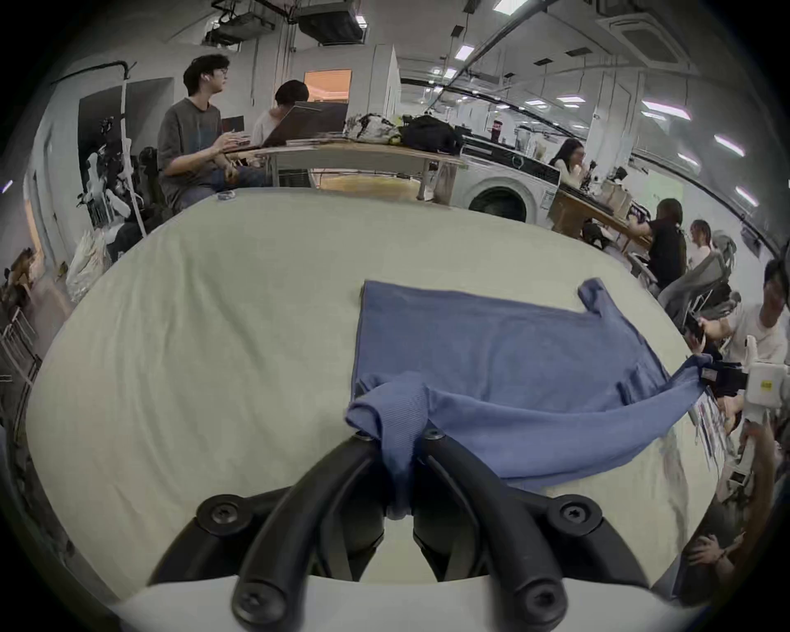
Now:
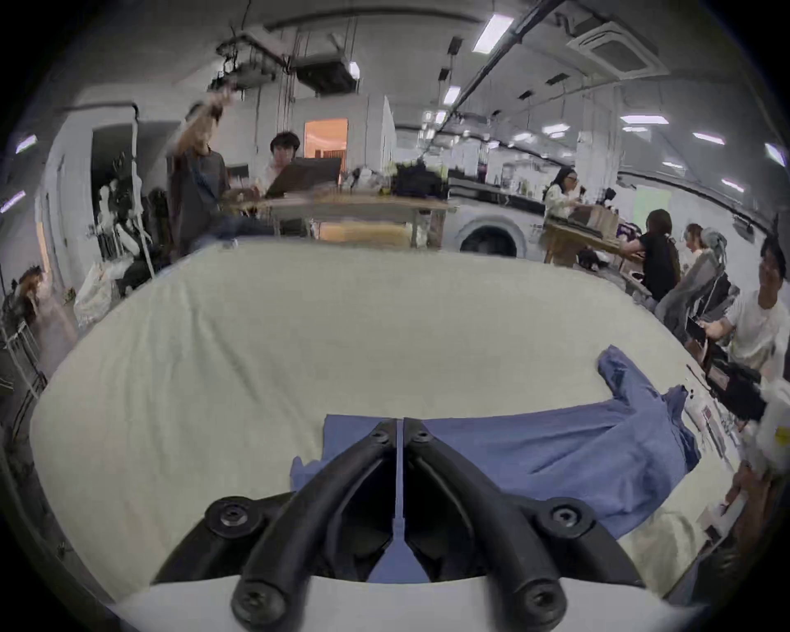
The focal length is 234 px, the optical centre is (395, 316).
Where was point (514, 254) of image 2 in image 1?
[523, 219]
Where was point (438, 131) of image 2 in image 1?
[446, 87]
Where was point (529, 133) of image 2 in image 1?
[542, 100]
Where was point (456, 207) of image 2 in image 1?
[467, 164]
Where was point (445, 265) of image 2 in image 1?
[455, 222]
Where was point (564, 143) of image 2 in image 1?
[578, 115]
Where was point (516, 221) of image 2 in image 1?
[529, 186]
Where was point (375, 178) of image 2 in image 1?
[385, 127]
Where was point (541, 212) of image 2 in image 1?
[555, 180]
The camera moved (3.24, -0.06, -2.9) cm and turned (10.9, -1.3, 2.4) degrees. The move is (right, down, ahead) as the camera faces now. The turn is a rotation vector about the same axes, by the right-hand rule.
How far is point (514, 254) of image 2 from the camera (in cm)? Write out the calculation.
In image 1: (523, 219)
Lens distortion: too large to triangulate
Depth ≈ 122.6 cm
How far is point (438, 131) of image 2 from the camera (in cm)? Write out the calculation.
In image 1: (446, 87)
Lens distortion: too large to triangulate
Depth ≈ 568.6 cm
